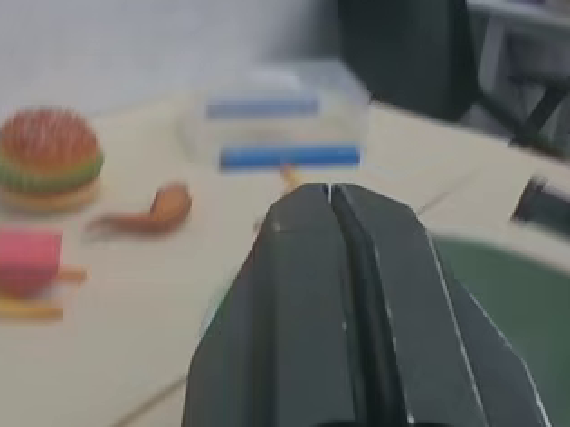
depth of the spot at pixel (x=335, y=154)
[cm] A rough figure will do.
75
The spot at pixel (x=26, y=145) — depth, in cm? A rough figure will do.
59
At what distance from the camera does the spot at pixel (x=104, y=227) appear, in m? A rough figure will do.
0.59
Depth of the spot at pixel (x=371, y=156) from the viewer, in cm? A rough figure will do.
78
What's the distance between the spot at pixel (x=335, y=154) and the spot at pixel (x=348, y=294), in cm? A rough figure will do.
68
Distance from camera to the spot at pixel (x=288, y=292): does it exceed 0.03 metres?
yes
